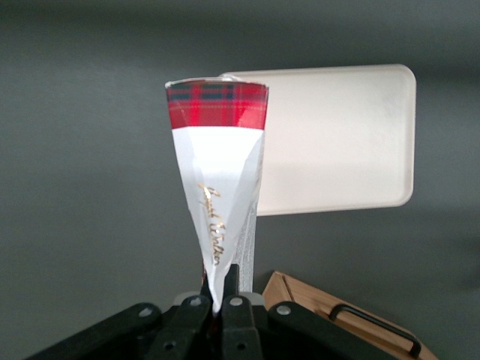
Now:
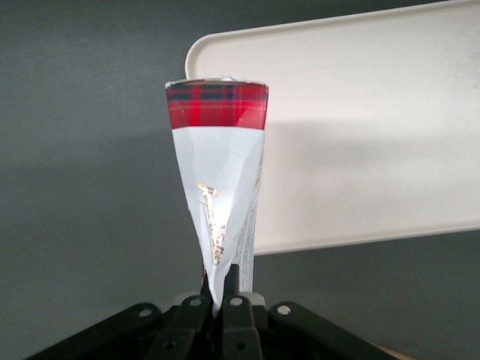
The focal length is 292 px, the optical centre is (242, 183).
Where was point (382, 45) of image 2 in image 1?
[331, 87]
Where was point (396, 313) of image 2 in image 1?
[342, 267]
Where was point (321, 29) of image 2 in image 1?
[295, 75]
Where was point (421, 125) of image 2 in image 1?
[355, 136]
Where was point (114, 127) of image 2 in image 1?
[162, 123]
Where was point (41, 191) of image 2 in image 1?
[105, 163]
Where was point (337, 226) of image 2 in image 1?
[302, 200]
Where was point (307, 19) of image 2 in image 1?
[288, 69]
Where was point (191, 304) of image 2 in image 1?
on the gripper
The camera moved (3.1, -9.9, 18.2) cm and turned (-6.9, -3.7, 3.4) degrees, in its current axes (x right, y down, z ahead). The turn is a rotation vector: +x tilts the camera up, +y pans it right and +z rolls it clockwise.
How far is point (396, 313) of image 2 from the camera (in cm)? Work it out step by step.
Match in image 1: (342, 267)
Lens distortion: small
Without the rotation = (342, 267) rotated by (6.9, 3.7, -3.4) degrees = (364, 225)
Shift in y = 225 - 313 = -88 px
Pixels from centre = 225 - 183 = 42 px
Depth = (focal length * move down - pixels from centre * move ahead) / shift = (292 * (-9.9) - 42 * 18.2) / (-88) = (-2890.8 - 764.4) / (-88) = -3655.2 / (-88) = 41.5 cm
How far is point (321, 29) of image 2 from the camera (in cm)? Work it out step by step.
Match in image 1: (295, 75)
Lens distortion: small
Without the rotation = (295, 75) rotated by (6.9, 3.7, -3.4) degrees = (310, 27)
Shift in x = 310 - 321 = -11 px
Pixels from centre = 310 - 242 = 68 px
Depth = (focal length * move right - pixels from centre * move ahead) / shift = (292 * 3.1 - 68 * 18.2) / (-11) = (905.2 - 1237.6) / (-11) = -332.4 / (-11) = 30.2 cm
